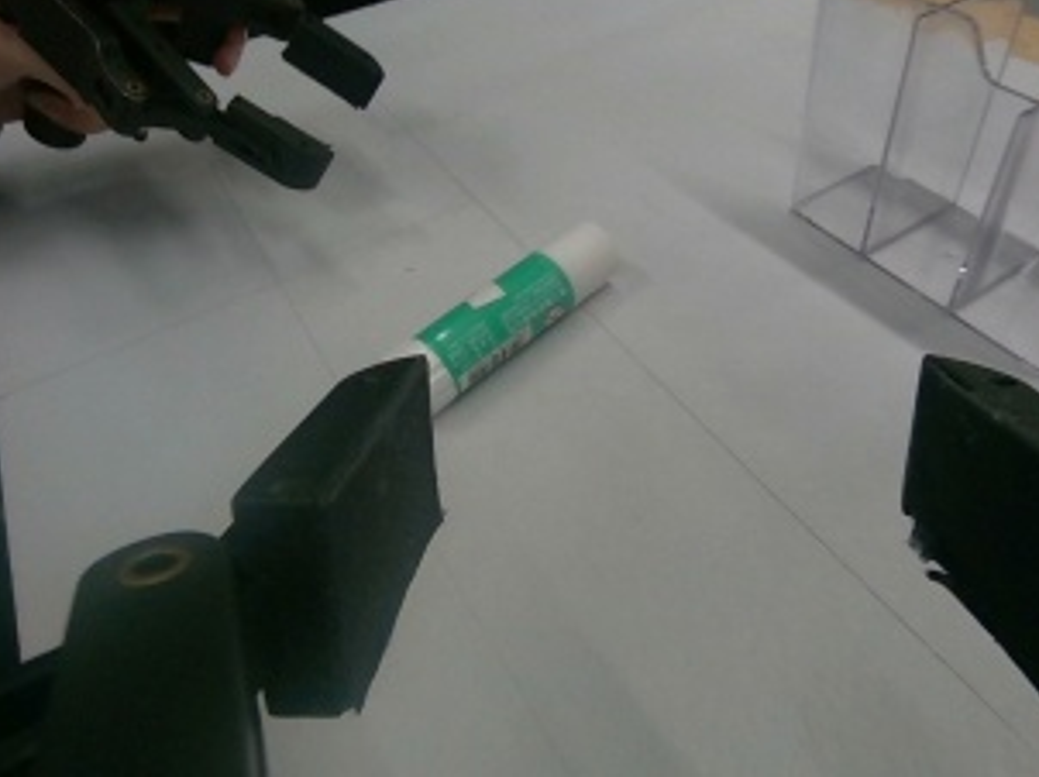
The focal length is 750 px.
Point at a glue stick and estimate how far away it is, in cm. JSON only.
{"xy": [490, 324], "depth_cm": 24.8}
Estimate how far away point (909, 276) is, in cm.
27.9
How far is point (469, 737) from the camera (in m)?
0.181
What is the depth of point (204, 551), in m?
0.066
